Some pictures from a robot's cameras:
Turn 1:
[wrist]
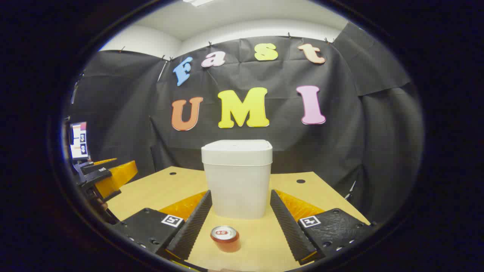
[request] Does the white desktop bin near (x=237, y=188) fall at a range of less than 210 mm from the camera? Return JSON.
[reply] {"result": false}
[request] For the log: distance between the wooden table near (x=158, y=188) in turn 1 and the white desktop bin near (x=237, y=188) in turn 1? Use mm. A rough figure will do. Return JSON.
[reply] {"result_mm": 516}
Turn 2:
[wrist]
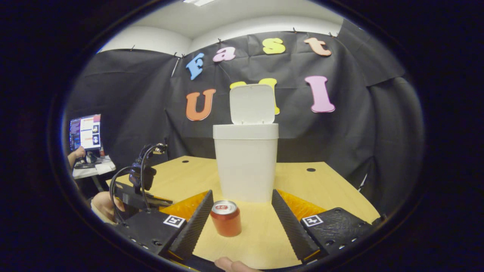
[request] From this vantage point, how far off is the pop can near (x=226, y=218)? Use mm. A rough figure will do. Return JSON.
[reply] {"result_mm": 175}
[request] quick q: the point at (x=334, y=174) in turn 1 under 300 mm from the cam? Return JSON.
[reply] {"result": false}
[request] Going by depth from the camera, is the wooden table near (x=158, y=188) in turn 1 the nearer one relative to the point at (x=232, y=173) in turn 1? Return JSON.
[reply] {"result": false}
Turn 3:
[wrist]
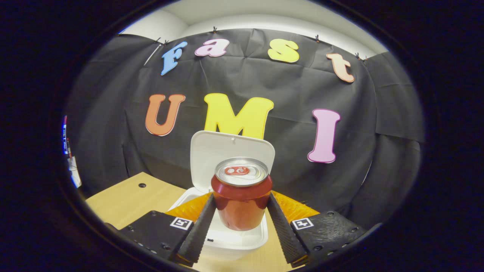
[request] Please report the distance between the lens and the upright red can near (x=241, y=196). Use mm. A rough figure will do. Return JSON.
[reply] {"result_mm": 93}
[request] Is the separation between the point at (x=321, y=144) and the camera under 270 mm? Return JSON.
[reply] {"result": false}
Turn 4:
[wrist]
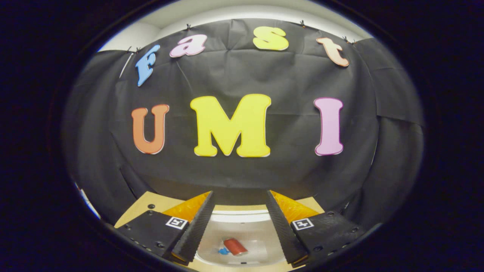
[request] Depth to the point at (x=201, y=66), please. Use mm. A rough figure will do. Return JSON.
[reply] {"result_mm": 465}
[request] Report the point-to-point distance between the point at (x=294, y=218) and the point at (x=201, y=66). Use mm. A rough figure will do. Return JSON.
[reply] {"result_mm": 668}
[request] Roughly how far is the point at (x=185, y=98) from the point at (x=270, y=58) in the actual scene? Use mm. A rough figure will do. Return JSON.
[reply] {"result_mm": 469}
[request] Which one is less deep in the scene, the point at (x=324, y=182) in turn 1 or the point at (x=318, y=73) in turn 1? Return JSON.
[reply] {"result": "point at (x=324, y=182) in turn 1"}
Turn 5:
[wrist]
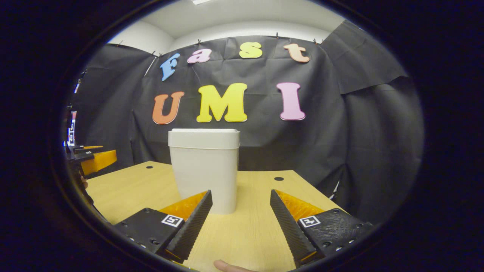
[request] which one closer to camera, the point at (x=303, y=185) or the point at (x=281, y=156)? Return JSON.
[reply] {"result": "point at (x=303, y=185)"}
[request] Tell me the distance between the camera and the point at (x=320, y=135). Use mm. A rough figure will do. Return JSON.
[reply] {"result_mm": 703}
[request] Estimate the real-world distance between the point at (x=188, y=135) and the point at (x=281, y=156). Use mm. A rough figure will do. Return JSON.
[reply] {"result_mm": 628}
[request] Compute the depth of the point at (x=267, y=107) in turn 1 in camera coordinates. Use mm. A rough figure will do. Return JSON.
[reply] {"result_mm": 767}
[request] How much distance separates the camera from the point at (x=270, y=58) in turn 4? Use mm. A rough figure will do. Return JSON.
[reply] {"result_mm": 444}
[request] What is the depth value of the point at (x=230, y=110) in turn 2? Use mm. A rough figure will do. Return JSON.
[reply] {"result_mm": 533}
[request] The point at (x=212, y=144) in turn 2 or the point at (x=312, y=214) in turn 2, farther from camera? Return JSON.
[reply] {"result": "point at (x=212, y=144) in turn 2"}
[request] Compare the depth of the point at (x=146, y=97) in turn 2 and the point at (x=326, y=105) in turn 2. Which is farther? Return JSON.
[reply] {"result": "point at (x=146, y=97) in turn 2"}
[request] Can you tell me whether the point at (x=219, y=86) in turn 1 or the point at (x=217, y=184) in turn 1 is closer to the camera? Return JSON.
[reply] {"result": "point at (x=217, y=184) in turn 1"}
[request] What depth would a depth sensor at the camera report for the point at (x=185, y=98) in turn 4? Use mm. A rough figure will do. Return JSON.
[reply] {"result_mm": 497}
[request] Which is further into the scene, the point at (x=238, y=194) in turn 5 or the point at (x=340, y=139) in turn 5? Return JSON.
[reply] {"result": "point at (x=340, y=139) in turn 5"}
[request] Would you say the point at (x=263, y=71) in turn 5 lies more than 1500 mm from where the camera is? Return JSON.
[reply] {"result": false}
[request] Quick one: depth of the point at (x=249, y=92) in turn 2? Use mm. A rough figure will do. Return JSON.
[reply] {"result_mm": 488}
